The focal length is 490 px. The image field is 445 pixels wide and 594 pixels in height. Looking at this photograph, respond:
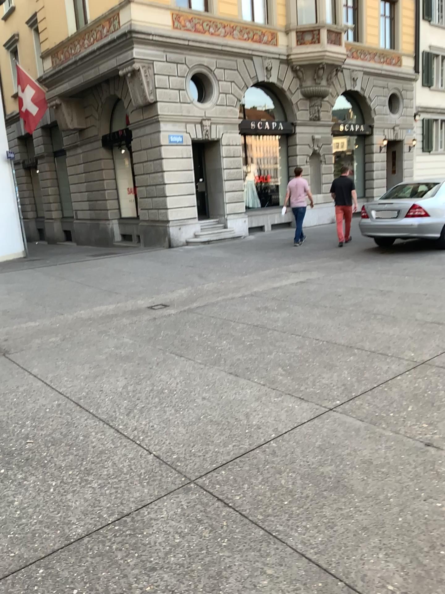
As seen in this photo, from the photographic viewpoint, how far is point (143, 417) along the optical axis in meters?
3.31

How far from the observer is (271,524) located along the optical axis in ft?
7.07

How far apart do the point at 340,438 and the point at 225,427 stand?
0.71m

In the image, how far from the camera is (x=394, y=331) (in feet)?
15.4

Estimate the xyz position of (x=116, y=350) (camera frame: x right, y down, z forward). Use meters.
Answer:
(-1.06, 0.54, 4.88)

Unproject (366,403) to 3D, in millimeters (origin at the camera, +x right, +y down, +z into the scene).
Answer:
(940, 713, 3254)

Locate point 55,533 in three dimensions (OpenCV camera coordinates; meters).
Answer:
(-0.76, 1.07, 2.23)

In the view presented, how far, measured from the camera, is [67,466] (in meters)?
2.79

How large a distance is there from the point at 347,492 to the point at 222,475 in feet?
2.06

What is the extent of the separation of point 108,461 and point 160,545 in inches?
31.3

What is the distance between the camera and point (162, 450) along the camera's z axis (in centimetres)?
286

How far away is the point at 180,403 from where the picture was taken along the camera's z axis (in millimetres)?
3496

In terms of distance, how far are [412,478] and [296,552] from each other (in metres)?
0.76

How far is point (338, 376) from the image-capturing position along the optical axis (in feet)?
12.4

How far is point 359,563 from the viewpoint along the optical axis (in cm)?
190

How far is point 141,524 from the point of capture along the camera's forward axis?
2.24 metres

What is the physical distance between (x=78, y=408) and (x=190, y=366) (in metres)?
1.04
